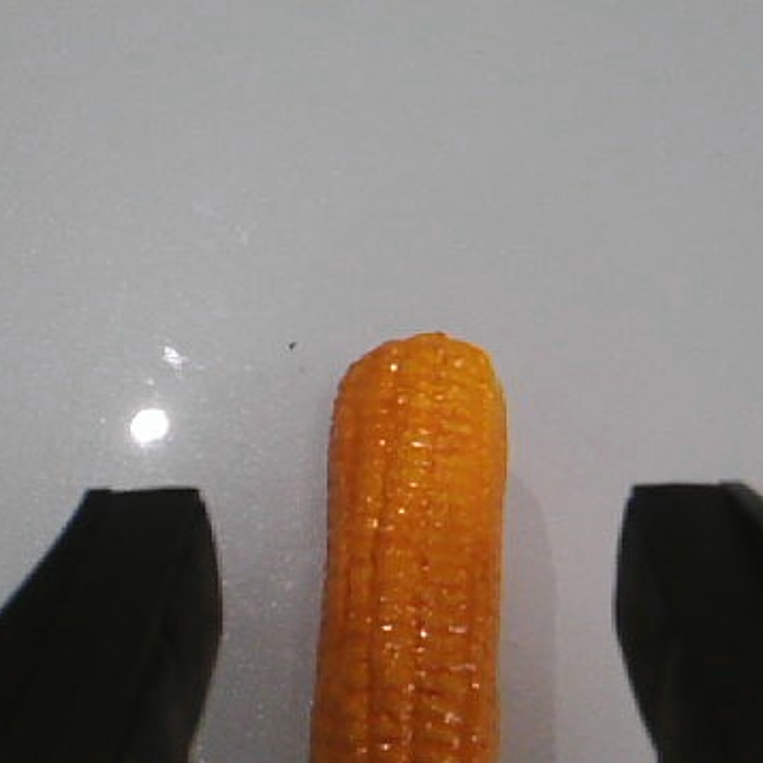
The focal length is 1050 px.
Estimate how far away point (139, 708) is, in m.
0.080
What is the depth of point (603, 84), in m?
0.382
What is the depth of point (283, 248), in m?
0.336
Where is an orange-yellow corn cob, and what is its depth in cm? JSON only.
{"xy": [405, 708], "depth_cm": 21.0}
